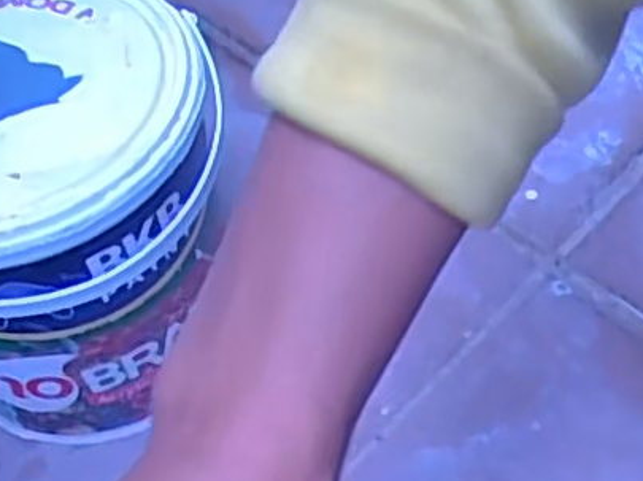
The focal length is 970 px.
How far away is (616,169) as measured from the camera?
63.6 centimetres

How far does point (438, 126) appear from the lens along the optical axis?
0.736ft

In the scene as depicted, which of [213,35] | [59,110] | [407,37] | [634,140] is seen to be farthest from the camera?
[213,35]

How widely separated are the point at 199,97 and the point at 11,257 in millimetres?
108

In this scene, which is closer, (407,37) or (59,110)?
(407,37)

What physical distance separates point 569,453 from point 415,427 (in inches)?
3.39

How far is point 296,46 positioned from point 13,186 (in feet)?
0.73

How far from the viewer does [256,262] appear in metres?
0.24

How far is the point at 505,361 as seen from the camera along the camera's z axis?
22.13 inches

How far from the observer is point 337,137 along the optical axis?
22.5cm

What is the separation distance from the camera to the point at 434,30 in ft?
0.72

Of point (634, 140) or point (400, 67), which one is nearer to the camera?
point (400, 67)

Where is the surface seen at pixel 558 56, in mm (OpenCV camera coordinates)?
(59, -46, 235)

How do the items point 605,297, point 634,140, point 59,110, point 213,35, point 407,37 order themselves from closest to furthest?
point 407,37, point 59,110, point 605,297, point 634,140, point 213,35

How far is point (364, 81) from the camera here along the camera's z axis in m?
0.22

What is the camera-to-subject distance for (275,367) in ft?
0.75

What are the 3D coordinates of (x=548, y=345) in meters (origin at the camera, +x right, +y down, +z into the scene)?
(0.134, 0.062, 0.565)

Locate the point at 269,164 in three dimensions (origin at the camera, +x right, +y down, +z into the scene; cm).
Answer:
(-1.2, -1.9, 23.9)

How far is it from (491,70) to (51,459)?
0.41 m

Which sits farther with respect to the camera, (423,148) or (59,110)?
(59,110)

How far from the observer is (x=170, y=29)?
1.555ft

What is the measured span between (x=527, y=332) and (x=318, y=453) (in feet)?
1.19
